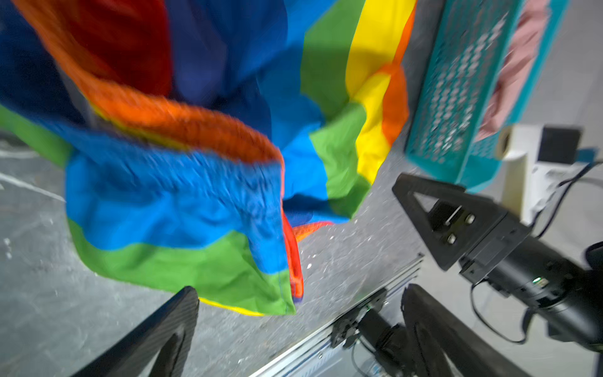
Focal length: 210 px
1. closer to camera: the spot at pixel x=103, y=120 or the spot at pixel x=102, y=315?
the spot at pixel x=103, y=120
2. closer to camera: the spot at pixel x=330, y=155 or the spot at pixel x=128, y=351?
the spot at pixel x=128, y=351
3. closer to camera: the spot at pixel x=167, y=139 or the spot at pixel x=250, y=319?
the spot at pixel x=167, y=139
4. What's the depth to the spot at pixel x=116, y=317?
18.8 cm
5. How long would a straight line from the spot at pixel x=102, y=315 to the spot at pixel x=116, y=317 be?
1.1 cm
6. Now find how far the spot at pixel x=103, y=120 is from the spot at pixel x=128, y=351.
9.1 cm
